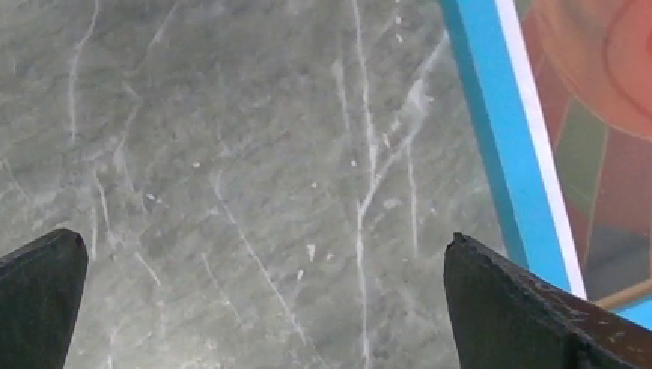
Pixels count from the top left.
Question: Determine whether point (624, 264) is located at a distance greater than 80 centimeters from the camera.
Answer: no

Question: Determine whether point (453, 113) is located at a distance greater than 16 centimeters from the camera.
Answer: yes

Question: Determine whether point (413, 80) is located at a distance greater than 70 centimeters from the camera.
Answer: no

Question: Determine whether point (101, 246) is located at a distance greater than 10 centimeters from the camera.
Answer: yes

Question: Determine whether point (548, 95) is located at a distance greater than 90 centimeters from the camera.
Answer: no

